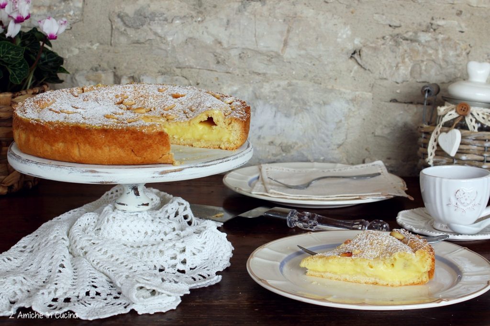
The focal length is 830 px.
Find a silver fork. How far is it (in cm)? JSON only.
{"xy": [427, 238], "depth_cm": 84.0}
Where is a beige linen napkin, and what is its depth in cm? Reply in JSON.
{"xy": [328, 184], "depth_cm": 110.0}
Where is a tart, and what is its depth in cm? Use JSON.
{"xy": [128, 122], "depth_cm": 91.6}
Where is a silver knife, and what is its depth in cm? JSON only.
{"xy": [290, 218], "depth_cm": 95.0}
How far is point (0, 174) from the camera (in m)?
1.074
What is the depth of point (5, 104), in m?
1.049
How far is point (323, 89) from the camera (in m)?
1.221
